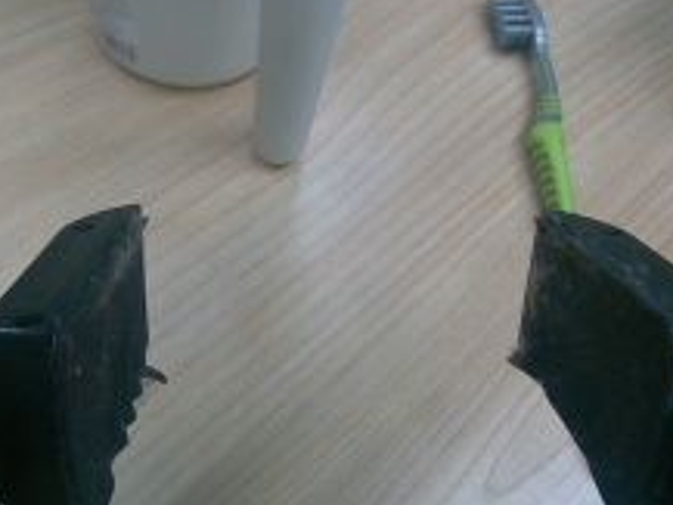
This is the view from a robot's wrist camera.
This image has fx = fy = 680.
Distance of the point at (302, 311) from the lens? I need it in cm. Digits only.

19.7

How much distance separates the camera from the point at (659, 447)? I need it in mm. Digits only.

77

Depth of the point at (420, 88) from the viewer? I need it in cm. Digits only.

24.6

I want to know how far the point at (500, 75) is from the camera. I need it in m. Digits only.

0.256

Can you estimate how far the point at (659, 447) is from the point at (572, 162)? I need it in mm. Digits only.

178

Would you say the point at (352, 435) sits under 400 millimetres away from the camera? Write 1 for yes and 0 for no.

1

